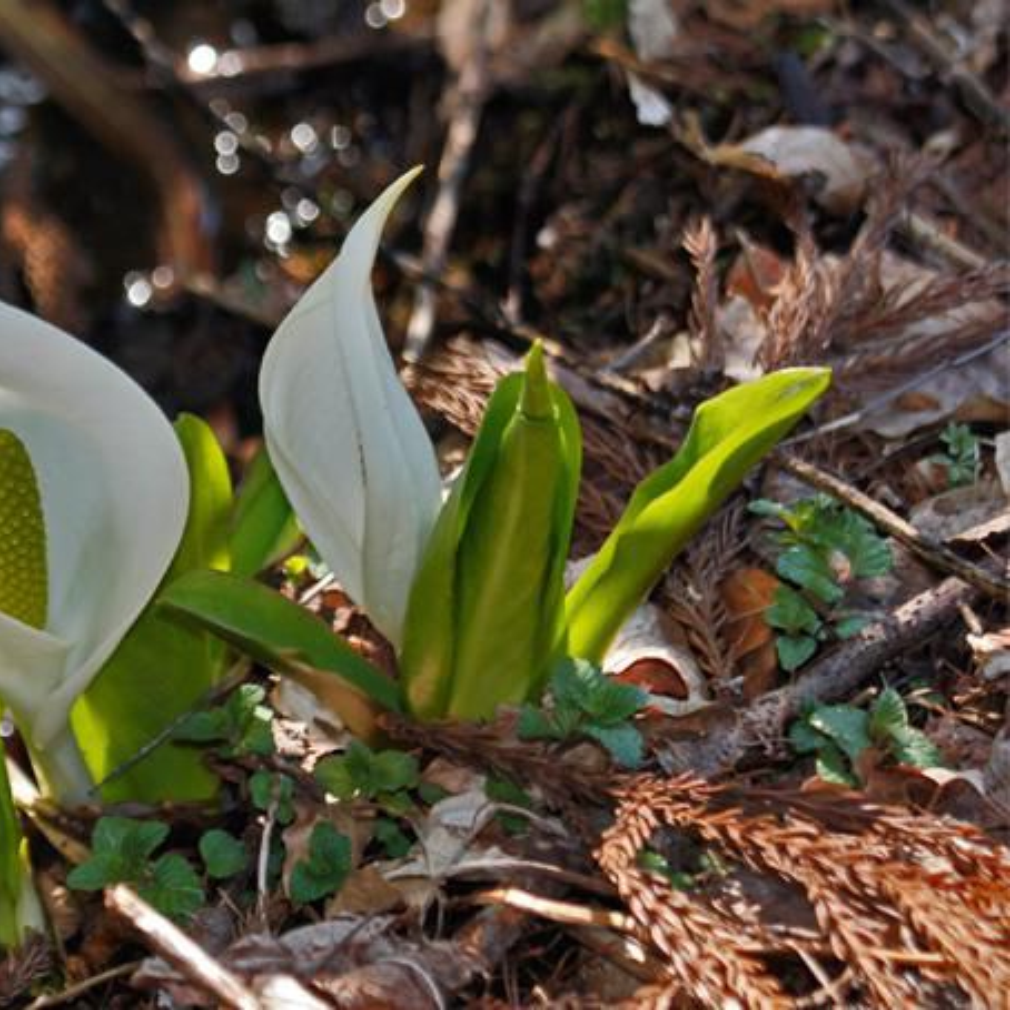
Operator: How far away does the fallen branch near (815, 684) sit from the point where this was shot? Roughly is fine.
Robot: 55 centimeters
